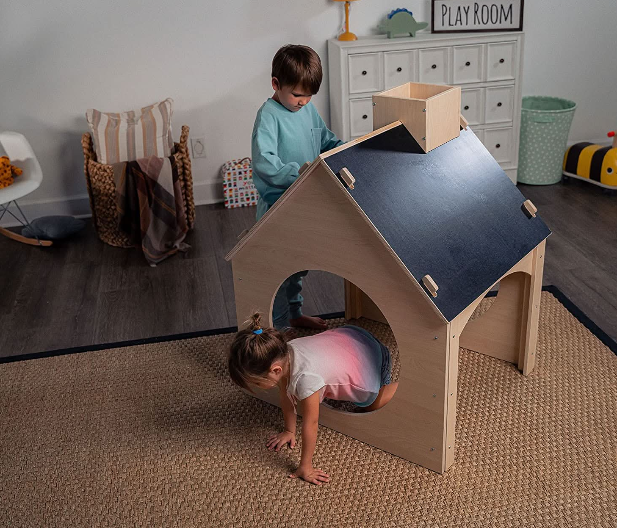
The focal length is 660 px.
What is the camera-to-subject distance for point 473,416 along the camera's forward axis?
1.91m

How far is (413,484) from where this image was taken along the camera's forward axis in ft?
5.51

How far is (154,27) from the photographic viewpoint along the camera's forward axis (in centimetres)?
337

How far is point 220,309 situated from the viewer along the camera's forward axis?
2582 millimetres

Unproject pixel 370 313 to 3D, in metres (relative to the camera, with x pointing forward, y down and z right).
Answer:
(2.45, 0.18, 0.23)

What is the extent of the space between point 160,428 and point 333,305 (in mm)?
901

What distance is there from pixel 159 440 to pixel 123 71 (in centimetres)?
222

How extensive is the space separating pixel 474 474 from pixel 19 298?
1.99 metres

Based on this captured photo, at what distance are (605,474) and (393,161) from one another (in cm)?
95

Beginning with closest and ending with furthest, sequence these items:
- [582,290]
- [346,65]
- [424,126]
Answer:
[424,126] < [582,290] < [346,65]

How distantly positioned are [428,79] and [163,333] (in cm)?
200

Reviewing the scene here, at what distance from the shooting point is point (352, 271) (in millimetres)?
1613

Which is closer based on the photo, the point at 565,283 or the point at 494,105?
the point at 565,283

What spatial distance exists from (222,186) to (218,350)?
5.36ft

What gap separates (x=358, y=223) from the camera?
5.07 ft

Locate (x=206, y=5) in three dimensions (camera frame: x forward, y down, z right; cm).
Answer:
(338, -132, -52)

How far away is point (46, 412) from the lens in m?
2.02

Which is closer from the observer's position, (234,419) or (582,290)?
(234,419)

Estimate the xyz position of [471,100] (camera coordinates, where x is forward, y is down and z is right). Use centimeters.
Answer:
(355, -88, 88)

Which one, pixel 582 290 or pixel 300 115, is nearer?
pixel 300 115

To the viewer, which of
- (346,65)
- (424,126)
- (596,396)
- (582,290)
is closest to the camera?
(424,126)

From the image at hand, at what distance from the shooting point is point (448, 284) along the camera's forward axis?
1.55 metres

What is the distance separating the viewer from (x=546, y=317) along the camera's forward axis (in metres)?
2.36
